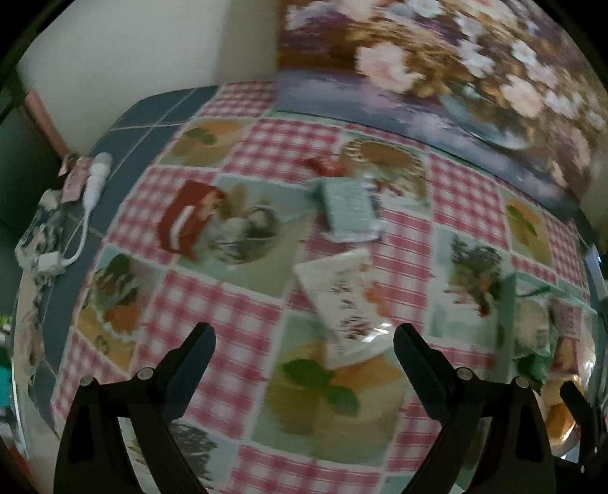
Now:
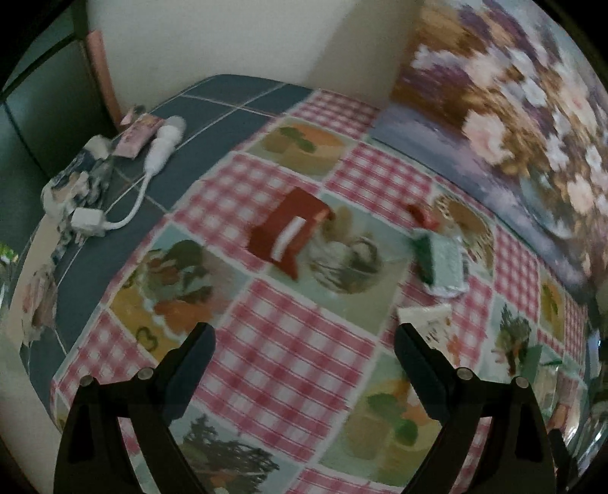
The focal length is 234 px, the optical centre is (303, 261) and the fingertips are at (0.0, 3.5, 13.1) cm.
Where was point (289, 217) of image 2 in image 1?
[180, 208]
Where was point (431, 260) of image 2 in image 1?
[328, 205]
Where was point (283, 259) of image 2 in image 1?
[181, 247]
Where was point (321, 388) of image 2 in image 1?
[234, 361]
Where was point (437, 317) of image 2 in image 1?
[349, 265]
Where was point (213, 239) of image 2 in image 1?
[136, 247]
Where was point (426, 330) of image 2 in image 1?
[332, 281]
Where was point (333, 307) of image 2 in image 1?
[232, 279]
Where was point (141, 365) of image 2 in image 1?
[103, 368]
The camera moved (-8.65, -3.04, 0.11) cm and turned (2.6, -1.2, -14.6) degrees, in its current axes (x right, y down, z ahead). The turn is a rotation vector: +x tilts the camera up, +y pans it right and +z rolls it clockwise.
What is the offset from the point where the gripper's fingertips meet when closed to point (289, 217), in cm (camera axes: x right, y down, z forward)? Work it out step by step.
Same point in image 1: (180, 208)
Lens distortion: too large to triangulate
Depth by eye: about 20.5 cm
Right of the camera = (x - centre x) * depth / focal length = (289 - 303) * 20.5 / 234 = -1.2 cm
Down from the camera = (y - centre y) * depth / focal length = (217 - 261) * 20.5 / 234 = -3.9 cm
Offset = (right, down, depth) - fingertips = (-1.2, -3.9, 20.5) - (0.0, 3.5, 13.1) = (-1.2, -7.4, 7.4) cm
Would the fingertips close on that exact spot? no
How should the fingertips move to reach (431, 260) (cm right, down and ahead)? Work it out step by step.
Same point in image 1: (328, 205)
Lens distortion: too large to triangulate
Depth by eye: about 19.8 cm
Right of the camera: about 12.2 cm
Down from the camera: about -0.1 cm
Offset = (right, down, depth) - fingertips = (12.2, -0.1, 19.8) - (0.0, 3.5, 13.1) = (12.2, -3.6, 6.7) cm
Would the fingertips close on that exact spot? no
